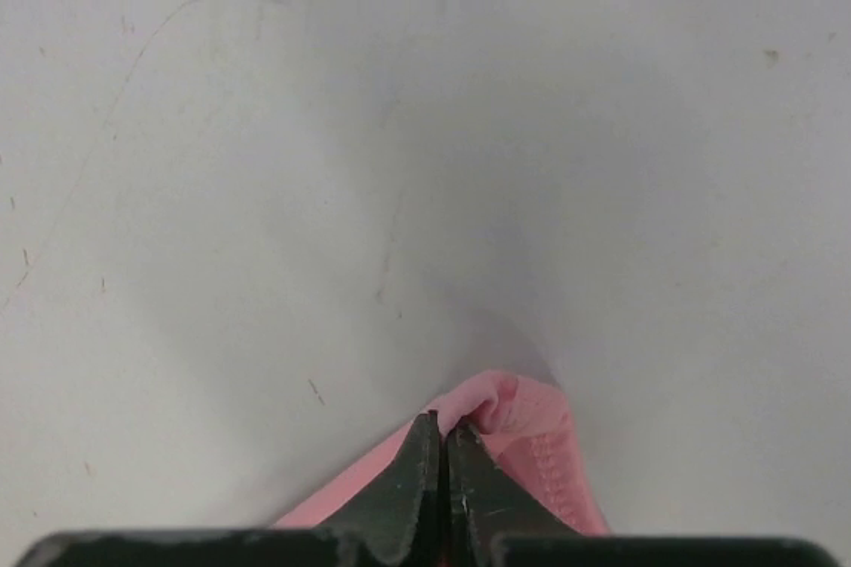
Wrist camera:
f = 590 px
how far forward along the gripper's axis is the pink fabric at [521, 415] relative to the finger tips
about 0.6 centimeters

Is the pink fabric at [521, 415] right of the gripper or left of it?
right

